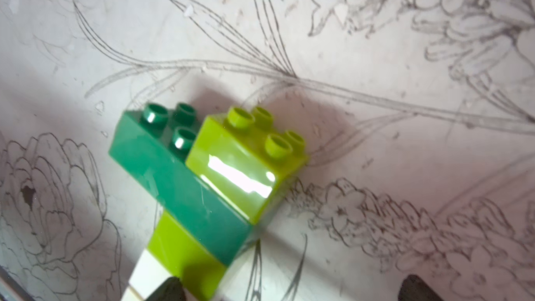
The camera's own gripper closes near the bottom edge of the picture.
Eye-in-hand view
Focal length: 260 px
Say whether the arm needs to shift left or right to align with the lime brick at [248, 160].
Left.

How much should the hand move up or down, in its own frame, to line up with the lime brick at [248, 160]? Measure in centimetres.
4.6 centimeters up.

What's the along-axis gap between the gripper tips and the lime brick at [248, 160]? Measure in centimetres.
1.0 centimeters.

